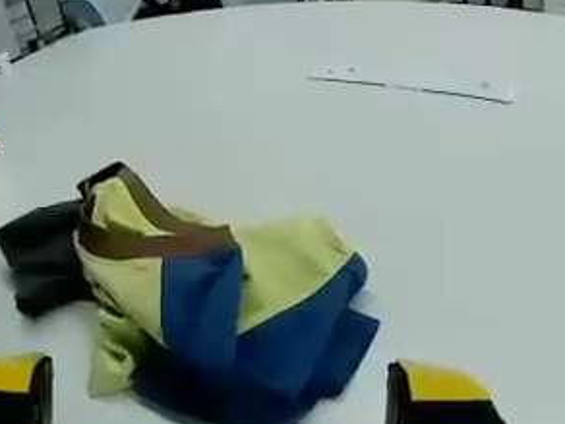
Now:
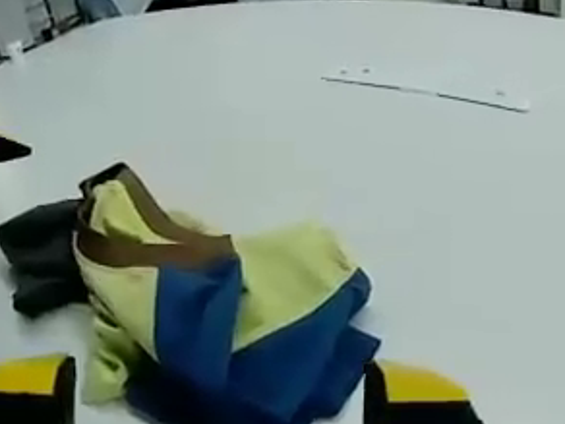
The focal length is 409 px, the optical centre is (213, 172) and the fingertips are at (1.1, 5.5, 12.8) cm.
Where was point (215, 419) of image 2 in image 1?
[224, 400]
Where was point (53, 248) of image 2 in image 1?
[53, 248]
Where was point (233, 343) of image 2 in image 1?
[237, 327]
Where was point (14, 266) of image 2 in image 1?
[14, 267]
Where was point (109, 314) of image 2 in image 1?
[114, 305]
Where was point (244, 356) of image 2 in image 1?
[249, 338]
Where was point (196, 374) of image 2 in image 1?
[204, 358]
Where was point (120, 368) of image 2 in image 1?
[127, 359]
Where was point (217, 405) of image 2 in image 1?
[226, 386]
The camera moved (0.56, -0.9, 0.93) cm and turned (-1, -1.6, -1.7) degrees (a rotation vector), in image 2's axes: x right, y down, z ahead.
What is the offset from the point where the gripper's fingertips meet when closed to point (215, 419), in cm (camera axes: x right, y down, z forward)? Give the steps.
Same point in image 1: (224, 400)
Lens distortion: too large to triangulate
Depth by eye ≈ 16.7 cm
Right of the camera ≈ 0.1 cm
Down from the camera ≈ 11.6 cm
From the fingertips = (right, down, depth) - fingertips = (0.1, 11.6, 16.7) - (1.1, 5.5, 12.8) = (-1.0, 6.1, 3.9) cm
Is that point where the fingertips would close? no
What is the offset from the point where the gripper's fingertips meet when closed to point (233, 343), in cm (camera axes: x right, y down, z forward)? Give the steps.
Same point in image 1: (237, 327)
Lens distortion: too large to triangulate
Depth by eye ≈ 19.4 cm
Right of the camera ≈ 1.0 cm
Down from the camera ≈ 8.7 cm
From the fingertips = (right, down, depth) - fingertips = (1.0, 8.7, 19.4) - (1.1, 5.5, 12.8) = (-0.1, 3.2, 6.6) cm
Is that point where the fingertips would close? no
